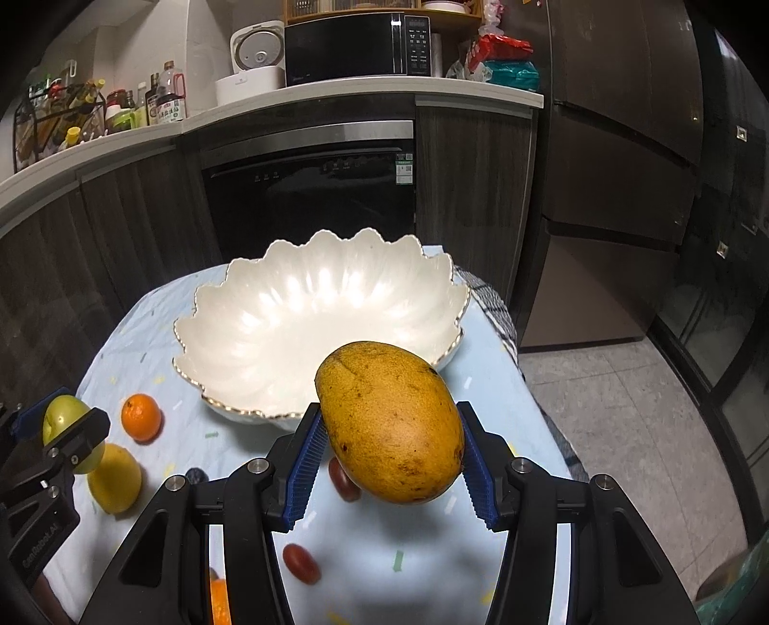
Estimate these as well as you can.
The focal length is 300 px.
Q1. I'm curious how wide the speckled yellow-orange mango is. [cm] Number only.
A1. 4.5

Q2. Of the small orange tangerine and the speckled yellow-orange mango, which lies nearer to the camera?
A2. speckled yellow-orange mango

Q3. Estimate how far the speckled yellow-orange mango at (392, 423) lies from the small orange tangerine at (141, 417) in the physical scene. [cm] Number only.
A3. 25.8

